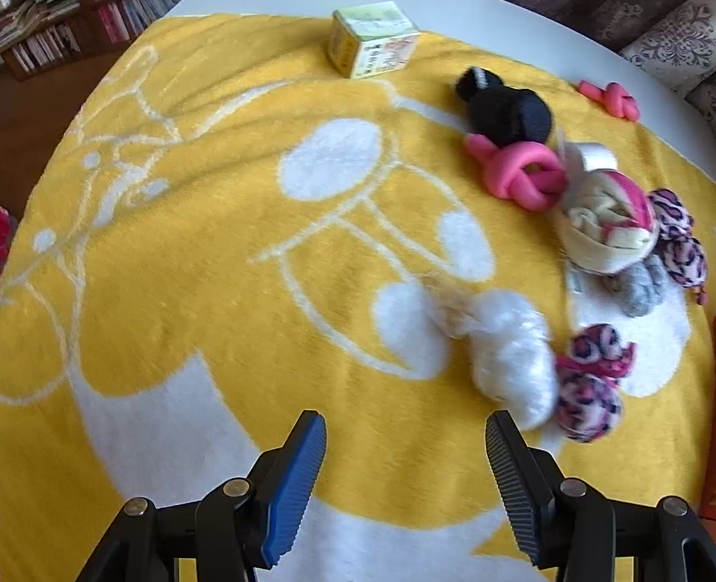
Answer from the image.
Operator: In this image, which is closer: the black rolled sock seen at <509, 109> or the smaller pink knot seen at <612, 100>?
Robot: black rolled sock
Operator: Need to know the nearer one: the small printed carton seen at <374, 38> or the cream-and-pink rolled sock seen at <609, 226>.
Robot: cream-and-pink rolled sock
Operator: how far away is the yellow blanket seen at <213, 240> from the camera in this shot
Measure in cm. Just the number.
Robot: 20.4
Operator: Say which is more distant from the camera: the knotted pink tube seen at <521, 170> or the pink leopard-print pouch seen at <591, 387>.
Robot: knotted pink tube
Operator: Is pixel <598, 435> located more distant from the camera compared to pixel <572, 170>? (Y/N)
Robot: N
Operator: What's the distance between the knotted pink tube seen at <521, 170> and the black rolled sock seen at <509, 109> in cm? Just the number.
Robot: 4.3
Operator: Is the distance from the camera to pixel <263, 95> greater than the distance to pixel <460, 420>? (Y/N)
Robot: Y
